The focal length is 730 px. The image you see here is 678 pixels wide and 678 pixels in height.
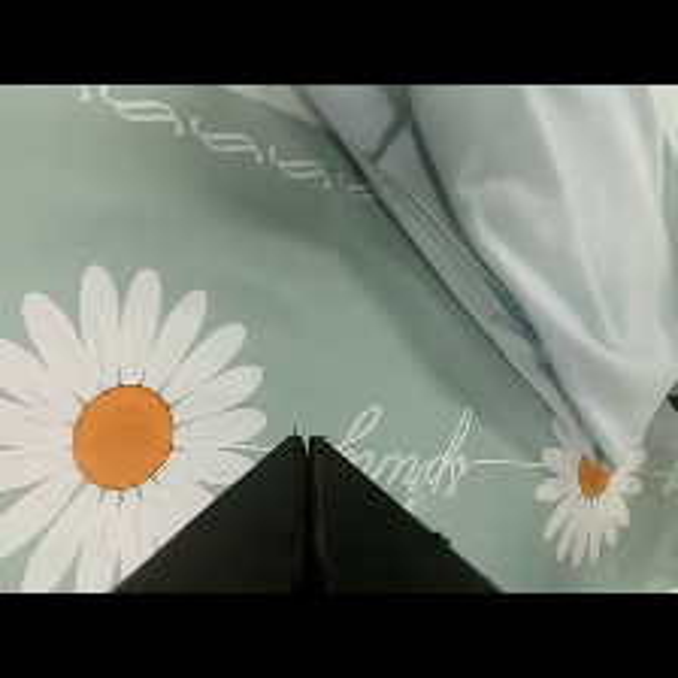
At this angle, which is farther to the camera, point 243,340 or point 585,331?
point 585,331

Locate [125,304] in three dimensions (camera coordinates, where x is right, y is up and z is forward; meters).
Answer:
(-0.066, 0.016, 0.254)

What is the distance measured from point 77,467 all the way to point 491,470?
0.736ft

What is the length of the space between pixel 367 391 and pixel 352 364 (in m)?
0.016

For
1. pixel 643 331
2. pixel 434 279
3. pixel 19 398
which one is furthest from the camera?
pixel 643 331

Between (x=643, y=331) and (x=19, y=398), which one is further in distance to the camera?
(x=643, y=331)

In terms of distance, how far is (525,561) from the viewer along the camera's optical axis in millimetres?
415

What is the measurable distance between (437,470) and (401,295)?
0.092 meters

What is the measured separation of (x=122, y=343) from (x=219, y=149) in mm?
80

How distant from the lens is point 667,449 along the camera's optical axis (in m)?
0.504

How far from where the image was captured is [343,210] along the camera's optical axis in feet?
1.012

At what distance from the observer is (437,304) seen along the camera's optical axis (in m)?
0.349

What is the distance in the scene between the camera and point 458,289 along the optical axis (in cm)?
35.7

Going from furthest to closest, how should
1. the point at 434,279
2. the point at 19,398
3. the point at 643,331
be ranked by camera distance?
the point at 643,331 → the point at 434,279 → the point at 19,398

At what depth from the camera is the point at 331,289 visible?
0.309 meters

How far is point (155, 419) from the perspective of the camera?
265 mm

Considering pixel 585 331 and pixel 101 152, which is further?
pixel 585 331

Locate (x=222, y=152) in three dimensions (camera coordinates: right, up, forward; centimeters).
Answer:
(-3.5, 7.4, 27.1)

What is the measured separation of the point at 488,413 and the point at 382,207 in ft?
0.421

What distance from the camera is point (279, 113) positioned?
0.933 feet

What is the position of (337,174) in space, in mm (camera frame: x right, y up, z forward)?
(9, 74, 304)

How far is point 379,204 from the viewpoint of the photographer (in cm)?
32.0

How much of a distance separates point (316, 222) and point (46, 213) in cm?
10.9
